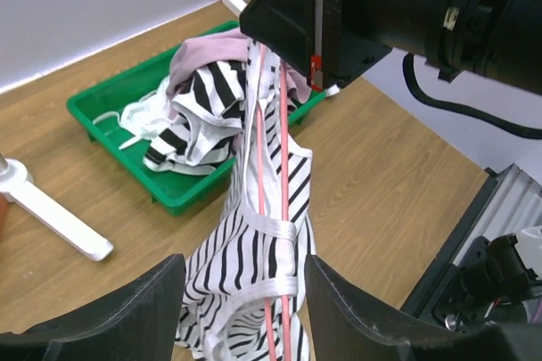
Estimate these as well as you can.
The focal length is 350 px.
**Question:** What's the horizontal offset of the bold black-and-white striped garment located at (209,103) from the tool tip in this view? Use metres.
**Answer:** left: 0.063 metres

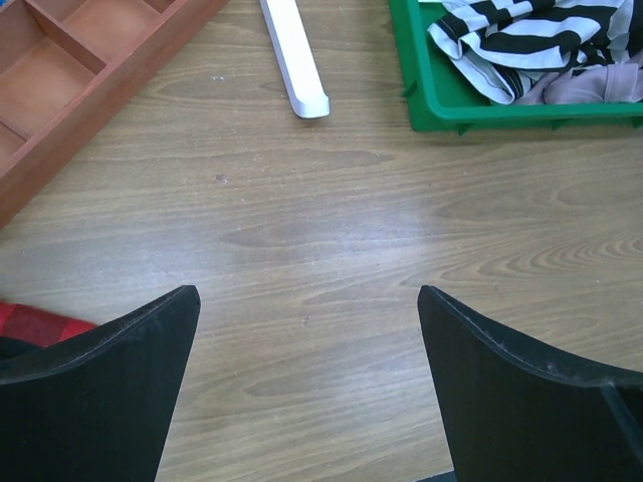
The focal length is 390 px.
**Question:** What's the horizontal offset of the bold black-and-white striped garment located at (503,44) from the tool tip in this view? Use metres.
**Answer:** right: 0.187 metres

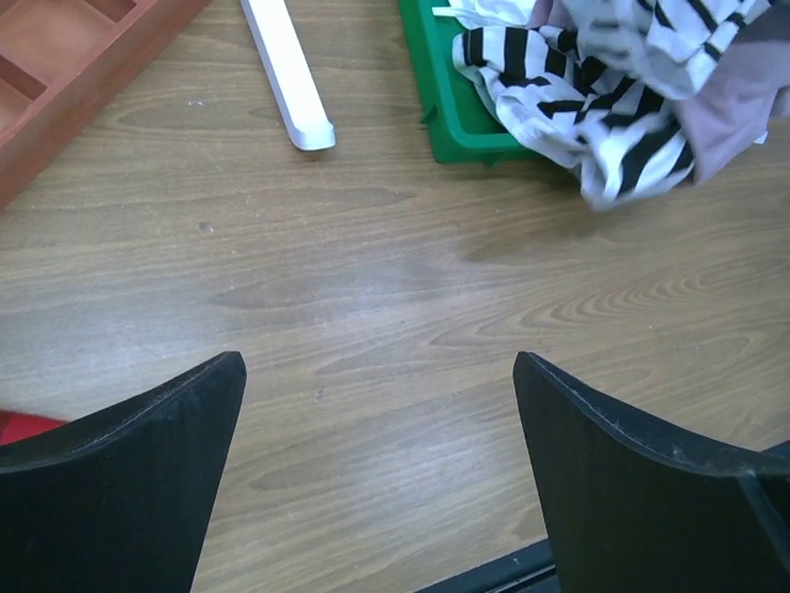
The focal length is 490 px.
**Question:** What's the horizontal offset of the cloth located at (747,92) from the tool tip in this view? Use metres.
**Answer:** right: 0.285 metres

